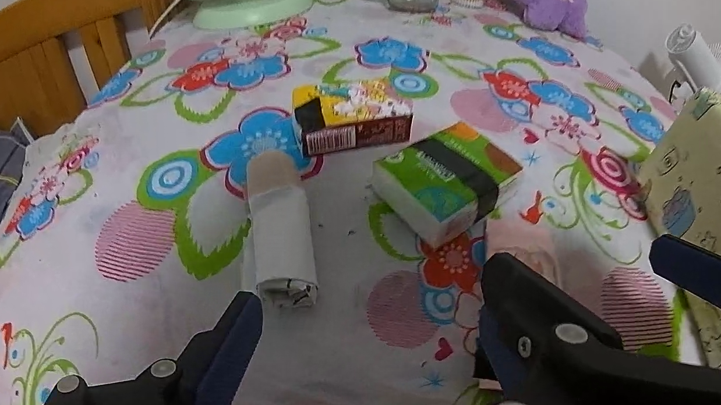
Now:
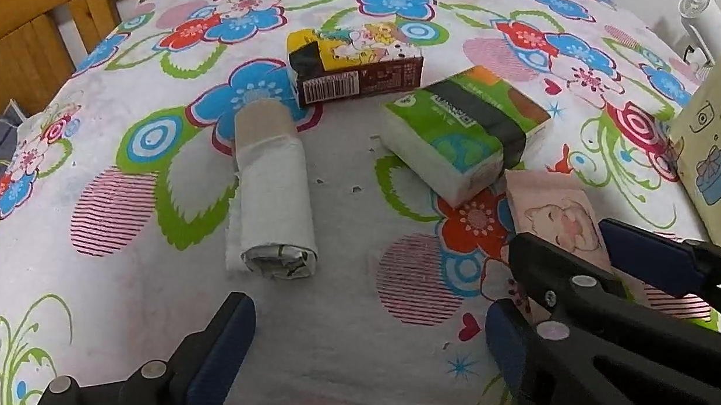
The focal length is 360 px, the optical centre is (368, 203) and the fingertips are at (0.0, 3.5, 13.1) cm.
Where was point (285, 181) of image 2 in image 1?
[291, 225]
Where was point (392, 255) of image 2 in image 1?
[380, 288]
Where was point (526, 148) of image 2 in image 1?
[500, 197]
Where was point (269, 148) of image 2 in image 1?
[278, 196]
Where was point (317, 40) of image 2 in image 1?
[319, 96]
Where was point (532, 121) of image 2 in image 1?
[505, 173]
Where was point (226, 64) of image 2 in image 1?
[235, 110]
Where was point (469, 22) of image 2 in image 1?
[457, 74]
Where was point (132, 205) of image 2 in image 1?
[154, 238]
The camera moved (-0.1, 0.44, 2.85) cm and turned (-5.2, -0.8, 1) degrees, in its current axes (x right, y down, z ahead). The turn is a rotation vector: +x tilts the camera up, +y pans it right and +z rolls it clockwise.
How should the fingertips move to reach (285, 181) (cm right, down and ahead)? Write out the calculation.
Same point in image 1: (291, 225)
Lens distortion: small
Without the rotation = (291, 225) rotated by (5.2, 0.8, -1) degrees = (296, 194)
Shift in y = 194 − 181 = 13 px
Pixels from centre = 194 − 203 = -9 px
Depth = (focal length × move down − pixels from centre × move ahead) / shift = (360 × 0.44 − (-9) × 2.85) / 13 = (158.4 − (-25.65)) / 13 = 184.05 / 13 = 14.2 cm
Right of the camera = (x − centre x) × depth / focal length = (285 − 368) × 14.2 / 360 = -3.3 cm
Down from the camera = (y − centre y) × depth / focal length = (181 − 203) × 14.2 / 360 = -0.9 cm
From the fingertips = (right, down, depth) − fingertips = (-3.3, -0.9, 14.2) − (0.0, 3.5, 13.1) = (-3.3, -4.4, 1.1) cm
Between the fingers? no
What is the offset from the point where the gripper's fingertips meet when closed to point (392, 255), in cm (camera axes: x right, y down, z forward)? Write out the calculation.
Same point in image 1: (380, 288)
Lens distortion: small
Without the rotation = (380, 288) rotated by (5.2, 0.8, -1) degrees = (386, 254)
Shift in x = 386 − 392 = -6 px, too small to triangulate
Estimated depth ≈ 13.9 cm
Right of the camera = (x − centre x) × depth / focal length = (392 − 368) × 13.9 / 360 = 0.9 cm
Down from the camera = (y − centre y) × depth / focal length = (255 − 203) × 13.9 / 360 = 2.0 cm
From the fingertips = (right, down, depth) − fingertips = (0.9, 2.0, 13.9) − (0.0, 3.5, 13.1) = (0.9, -1.5, 0.8) cm
Between the fingers? maybe
